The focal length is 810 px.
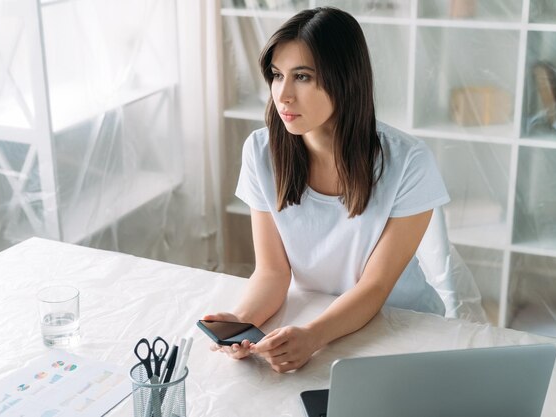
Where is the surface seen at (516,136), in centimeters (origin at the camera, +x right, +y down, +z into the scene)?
(78, -23, 263)

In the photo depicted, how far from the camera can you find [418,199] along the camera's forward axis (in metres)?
1.64

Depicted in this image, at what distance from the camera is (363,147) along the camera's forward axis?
1649 millimetres

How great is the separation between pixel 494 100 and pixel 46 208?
1493 millimetres

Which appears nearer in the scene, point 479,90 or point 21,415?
point 21,415

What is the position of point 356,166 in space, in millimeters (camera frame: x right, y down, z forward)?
(160, -86, 1644)

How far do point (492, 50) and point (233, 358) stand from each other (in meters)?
1.67

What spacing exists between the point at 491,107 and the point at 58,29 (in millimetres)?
1412

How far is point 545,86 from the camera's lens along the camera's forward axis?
258 cm

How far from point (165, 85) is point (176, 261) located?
27.4 inches

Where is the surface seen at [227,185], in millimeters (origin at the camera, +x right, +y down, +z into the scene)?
(-199, -91, 3183)

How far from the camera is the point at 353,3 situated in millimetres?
2742

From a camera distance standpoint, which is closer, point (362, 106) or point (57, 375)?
point (57, 375)

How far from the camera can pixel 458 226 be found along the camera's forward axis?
281 cm

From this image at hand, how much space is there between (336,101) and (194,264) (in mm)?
1794

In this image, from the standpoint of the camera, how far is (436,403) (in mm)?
1089

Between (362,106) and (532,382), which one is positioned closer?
(532,382)

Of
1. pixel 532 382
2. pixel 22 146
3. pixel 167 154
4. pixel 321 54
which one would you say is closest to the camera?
pixel 532 382

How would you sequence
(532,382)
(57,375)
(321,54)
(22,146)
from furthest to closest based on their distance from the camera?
(22,146) > (321,54) > (57,375) > (532,382)

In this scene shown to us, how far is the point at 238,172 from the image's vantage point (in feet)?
10.3

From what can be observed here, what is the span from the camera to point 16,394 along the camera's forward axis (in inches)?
50.4

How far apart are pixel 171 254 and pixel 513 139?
1.36m

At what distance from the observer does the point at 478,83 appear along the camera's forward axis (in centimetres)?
268
